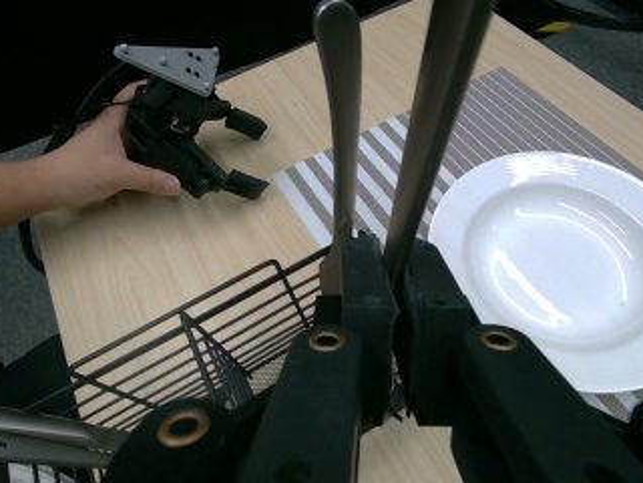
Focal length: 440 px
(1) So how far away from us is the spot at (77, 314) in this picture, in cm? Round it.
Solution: 39 centimeters.
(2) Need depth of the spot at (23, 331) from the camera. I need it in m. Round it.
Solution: 1.12 meters.
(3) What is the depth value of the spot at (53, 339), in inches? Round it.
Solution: 19 inches.
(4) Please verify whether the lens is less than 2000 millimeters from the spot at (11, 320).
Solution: Yes.
